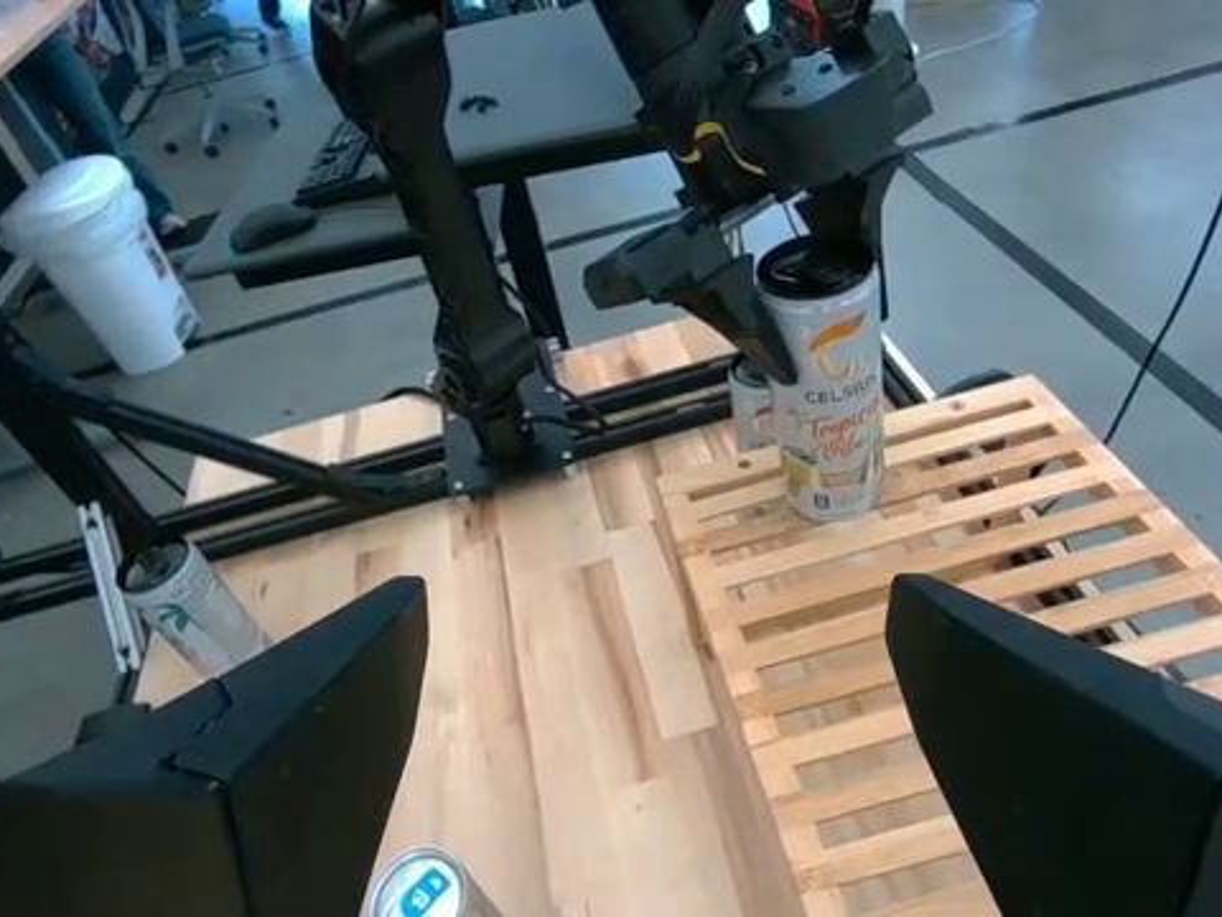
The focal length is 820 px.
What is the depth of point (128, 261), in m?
2.596
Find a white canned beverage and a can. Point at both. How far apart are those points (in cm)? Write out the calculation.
White canned beverage: pixel (818, 291), depth ≈ 37.6 cm
Can: pixel (174, 587), depth ≈ 57.4 cm
Offset in the image plane ≈ 43.0 cm
Depth offset = 57.4 − 37.6 = 19.8 cm
Total distance = √(offset in the image plane² + depth offset²) = √(43.0² + 19.8²) = 47.3 cm
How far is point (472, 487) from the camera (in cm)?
77.6
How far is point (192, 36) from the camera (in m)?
4.722
